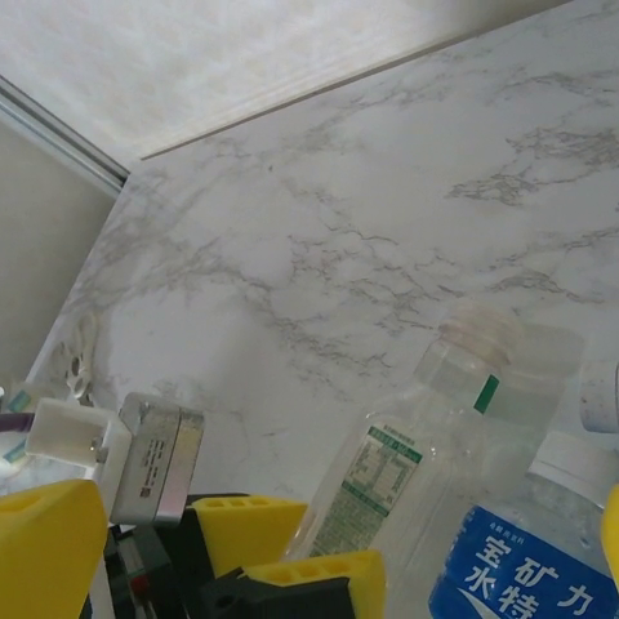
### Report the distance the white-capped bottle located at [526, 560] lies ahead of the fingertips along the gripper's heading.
5.6 centimetres from the fingertips.

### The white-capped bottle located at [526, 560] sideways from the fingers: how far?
About 6.1 centimetres right, I think.

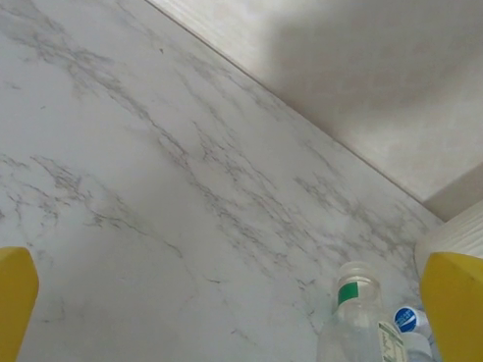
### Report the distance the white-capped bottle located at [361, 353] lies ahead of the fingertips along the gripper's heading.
10.7 centimetres from the fingertips.

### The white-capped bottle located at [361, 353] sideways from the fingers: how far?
About 10.0 centimetres right, I think.

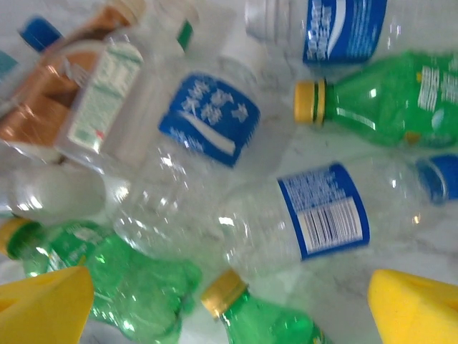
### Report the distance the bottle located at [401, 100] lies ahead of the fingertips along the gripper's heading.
9.5 centimetres from the fingertips.

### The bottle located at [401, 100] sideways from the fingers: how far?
About 9.8 centimetres right, I think.

